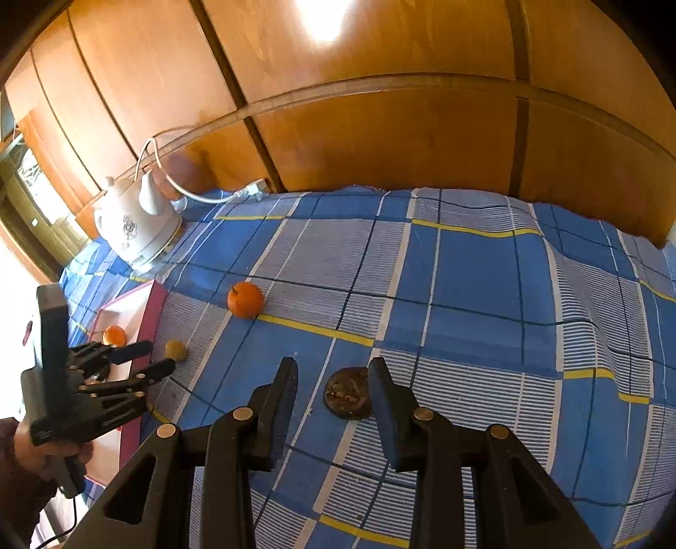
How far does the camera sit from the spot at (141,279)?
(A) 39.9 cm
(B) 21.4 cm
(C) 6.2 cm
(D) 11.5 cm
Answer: (A)
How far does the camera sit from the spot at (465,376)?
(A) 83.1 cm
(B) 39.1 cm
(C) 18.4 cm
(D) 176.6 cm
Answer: (C)
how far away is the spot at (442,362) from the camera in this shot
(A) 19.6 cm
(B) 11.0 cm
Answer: (A)
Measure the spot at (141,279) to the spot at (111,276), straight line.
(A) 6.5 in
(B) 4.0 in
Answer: (A)
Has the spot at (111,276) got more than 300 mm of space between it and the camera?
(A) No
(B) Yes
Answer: (B)
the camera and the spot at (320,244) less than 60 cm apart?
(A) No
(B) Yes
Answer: (B)
